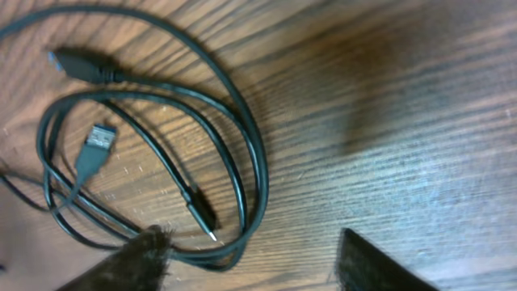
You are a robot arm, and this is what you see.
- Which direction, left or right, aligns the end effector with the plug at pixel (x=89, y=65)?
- Left
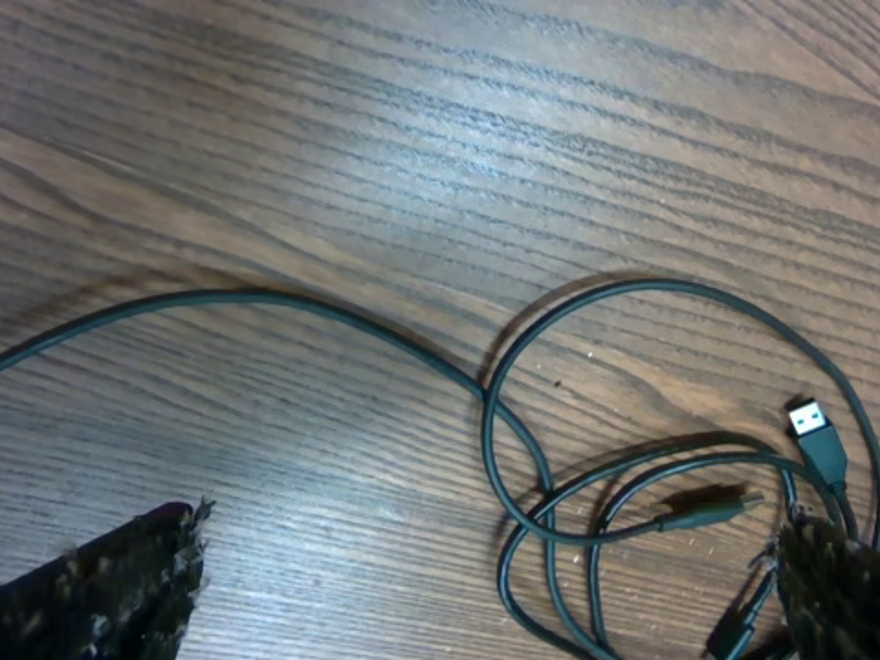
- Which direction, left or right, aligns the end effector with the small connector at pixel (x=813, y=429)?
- Right
